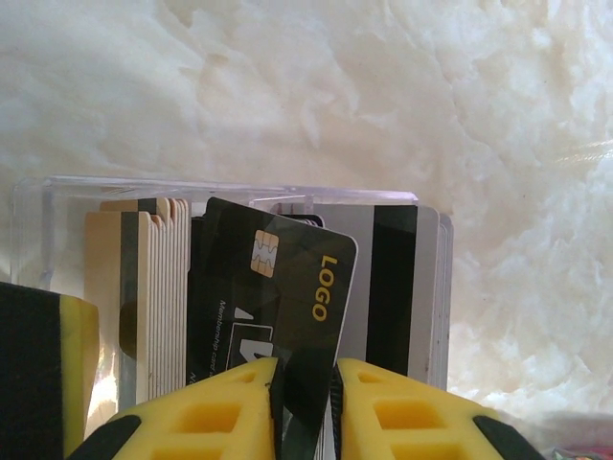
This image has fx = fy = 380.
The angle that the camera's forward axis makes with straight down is 23 degrees.
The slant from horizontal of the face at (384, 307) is 36 degrees.
